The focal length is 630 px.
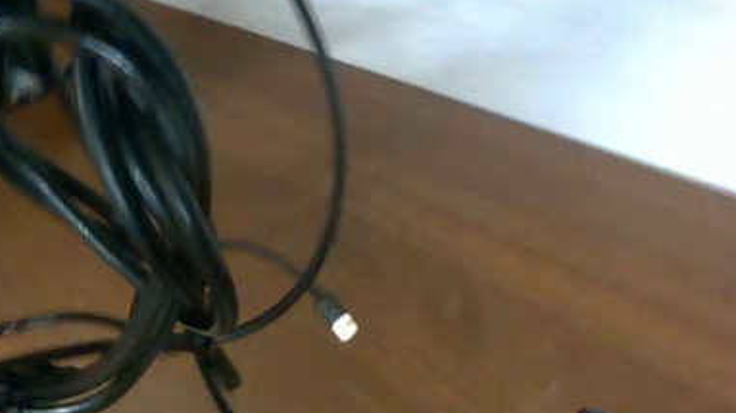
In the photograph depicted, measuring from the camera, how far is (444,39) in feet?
1.81

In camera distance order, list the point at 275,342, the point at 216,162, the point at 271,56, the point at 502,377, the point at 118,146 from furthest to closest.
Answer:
1. the point at 271,56
2. the point at 216,162
3. the point at 275,342
4. the point at 502,377
5. the point at 118,146

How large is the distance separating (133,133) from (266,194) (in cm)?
45.4

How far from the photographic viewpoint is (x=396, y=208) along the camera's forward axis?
546mm

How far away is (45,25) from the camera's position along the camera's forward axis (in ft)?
0.41

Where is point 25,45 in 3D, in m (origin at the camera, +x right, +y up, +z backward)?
(-0.077, 0.036, -0.132)

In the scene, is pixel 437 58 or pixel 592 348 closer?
pixel 592 348

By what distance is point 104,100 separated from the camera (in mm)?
132

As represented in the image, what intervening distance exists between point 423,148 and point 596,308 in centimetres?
20.3

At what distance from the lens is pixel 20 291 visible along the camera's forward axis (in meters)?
0.58

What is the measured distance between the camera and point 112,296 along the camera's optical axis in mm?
554

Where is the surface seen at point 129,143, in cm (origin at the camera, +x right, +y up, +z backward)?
(-5.3, 1.4, -13.4)

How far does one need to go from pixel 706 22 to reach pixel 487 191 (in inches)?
7.74

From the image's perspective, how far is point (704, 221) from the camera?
48.4cm

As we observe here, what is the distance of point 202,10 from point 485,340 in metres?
0.54

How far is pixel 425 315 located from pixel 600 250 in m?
0.14

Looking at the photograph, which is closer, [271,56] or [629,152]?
[629,152]

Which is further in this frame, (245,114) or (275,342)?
(245,114)

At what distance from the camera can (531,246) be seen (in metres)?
0.50

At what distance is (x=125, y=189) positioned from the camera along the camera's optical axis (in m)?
0.14

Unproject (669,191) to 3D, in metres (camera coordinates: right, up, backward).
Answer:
(0.226, 0.011, -0.504)

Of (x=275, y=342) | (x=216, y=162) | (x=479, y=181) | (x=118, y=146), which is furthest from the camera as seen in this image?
(x=216, y=162)

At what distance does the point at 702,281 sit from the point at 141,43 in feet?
1.44
